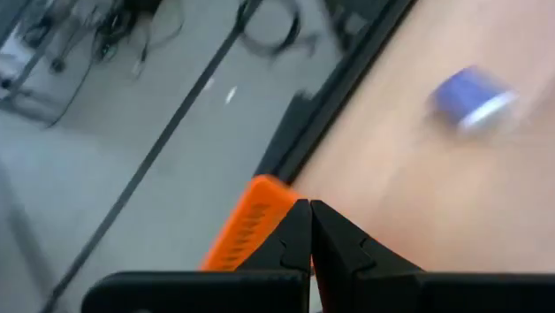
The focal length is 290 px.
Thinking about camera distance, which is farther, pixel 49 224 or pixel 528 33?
pixel 49 224

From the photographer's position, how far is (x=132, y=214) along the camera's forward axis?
1.446 meters

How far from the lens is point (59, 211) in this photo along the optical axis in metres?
1.678

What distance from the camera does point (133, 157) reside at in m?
1.552

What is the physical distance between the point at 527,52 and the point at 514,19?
0.094ft

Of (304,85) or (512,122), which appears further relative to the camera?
(304,85)

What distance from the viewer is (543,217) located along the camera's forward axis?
165 millimetres

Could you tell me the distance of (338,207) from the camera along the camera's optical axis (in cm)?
21.6

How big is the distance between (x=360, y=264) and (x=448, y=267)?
0.155 meters

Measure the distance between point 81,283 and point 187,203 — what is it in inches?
28.76

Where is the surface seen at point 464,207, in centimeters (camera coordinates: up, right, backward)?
(-3.3, 12.2, -18.3)

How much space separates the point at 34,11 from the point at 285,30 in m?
1.726

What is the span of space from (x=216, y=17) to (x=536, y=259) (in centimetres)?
174.6

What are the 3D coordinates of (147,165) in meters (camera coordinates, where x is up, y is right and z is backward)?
(-0.049, -0.684, -1.506)

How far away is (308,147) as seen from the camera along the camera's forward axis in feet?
0.742

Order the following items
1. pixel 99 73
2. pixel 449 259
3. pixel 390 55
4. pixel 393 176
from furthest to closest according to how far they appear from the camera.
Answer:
pixel 99 73 → pixel 390 55 → pixel 393 176 → pixel 449 259

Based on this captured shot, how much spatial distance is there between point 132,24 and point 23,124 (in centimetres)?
114.6

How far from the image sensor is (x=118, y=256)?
1397 mm

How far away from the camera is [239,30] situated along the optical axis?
152.2 centimetres

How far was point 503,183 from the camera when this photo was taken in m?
0.178

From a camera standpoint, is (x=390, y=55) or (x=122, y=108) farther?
(x=122, y=108)

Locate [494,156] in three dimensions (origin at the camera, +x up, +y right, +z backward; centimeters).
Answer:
(0.0, 14.3, -18.4)

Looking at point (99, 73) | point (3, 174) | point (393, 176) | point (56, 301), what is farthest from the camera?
point (3, 174)
